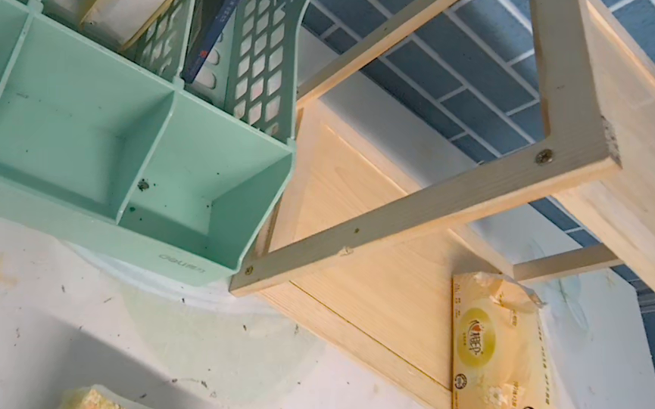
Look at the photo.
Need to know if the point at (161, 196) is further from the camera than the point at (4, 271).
yep

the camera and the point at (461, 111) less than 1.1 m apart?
yep

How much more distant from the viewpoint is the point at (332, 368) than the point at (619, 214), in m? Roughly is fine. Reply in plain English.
0.16 m, approximately.

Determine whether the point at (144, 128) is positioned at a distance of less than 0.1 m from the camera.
nope

